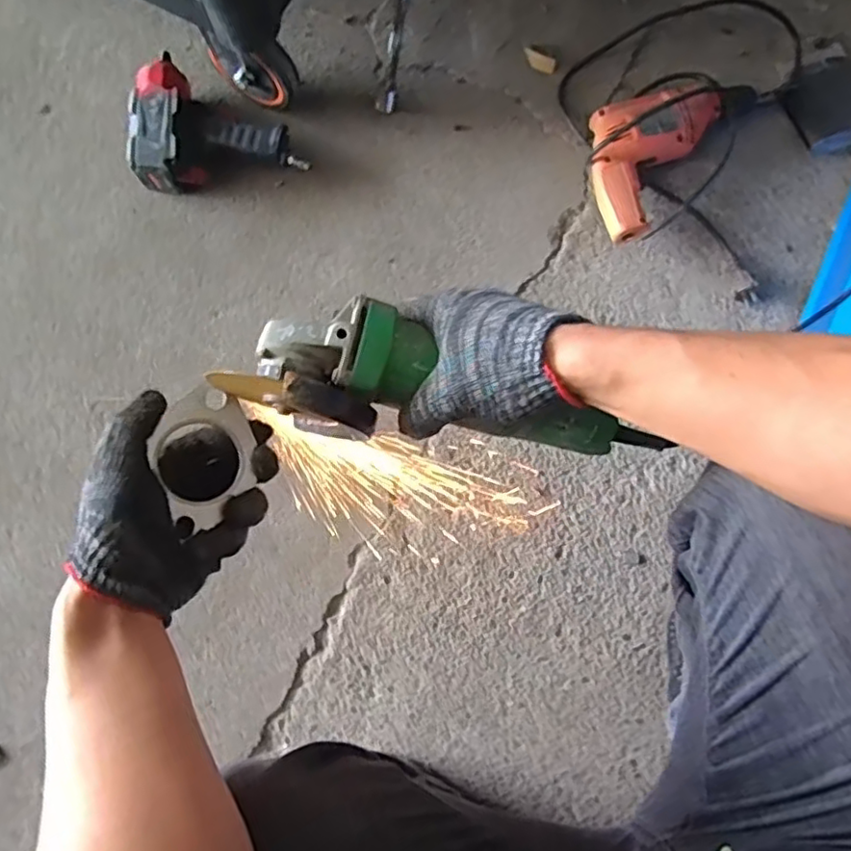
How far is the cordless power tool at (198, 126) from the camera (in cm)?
80.6
